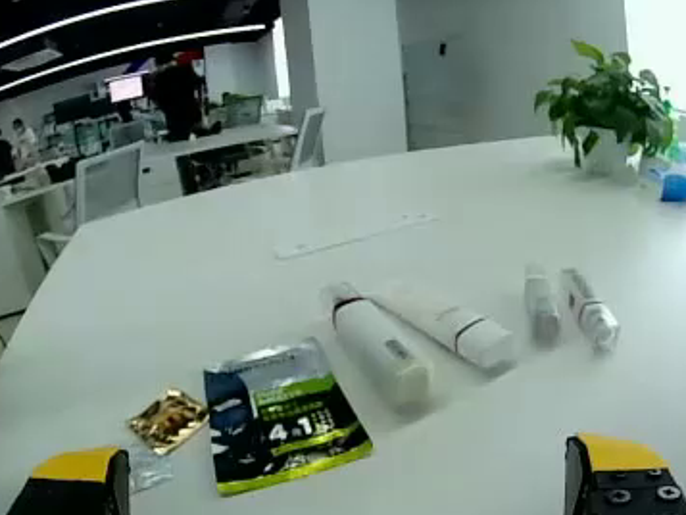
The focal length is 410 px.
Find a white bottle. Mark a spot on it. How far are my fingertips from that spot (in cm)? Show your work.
Where the fingertips would meet: pixel (340, 416), depth ≈ 12.4 cm
White bottle: pixel (367, 335), depth ≈ 34.7 cm
Forward = object depth − fingertip depth = 34.7 − 12.4 = 22.3 cm
Right of the fingertips ≈ 1.9 cm
Down from the fingertips ≈ 1.5 cm
Distance = √(forward² + right² + down²) = √(22.3² + 1.9² + 1.5²) = 22.4 cm
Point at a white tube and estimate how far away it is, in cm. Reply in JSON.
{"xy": [475, 337], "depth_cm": 34.3}
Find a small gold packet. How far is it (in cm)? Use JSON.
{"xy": [175, 414], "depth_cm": 31.8}
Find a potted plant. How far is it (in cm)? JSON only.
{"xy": [612, 114], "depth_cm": 79.8}
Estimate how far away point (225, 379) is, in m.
0.357
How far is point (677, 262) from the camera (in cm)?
46.1
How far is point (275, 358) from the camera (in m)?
0.384
